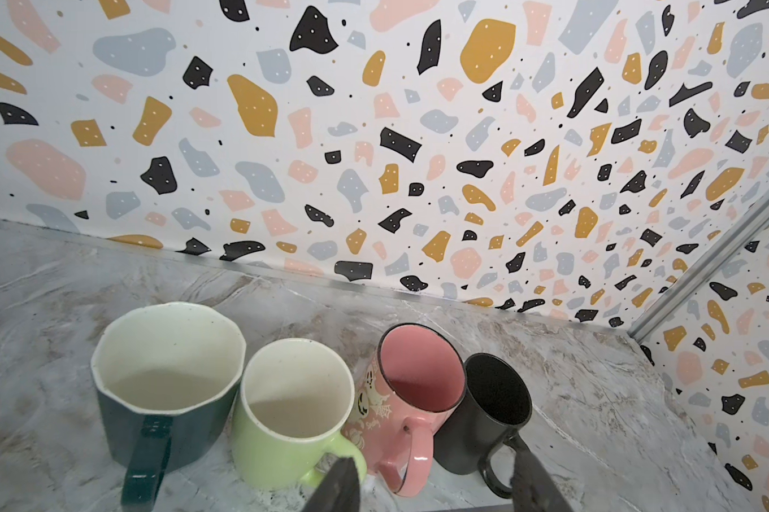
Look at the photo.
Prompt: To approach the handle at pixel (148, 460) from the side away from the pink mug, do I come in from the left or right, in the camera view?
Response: left

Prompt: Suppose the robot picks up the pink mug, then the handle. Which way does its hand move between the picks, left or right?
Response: left

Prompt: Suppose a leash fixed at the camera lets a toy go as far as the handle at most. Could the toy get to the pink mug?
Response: no

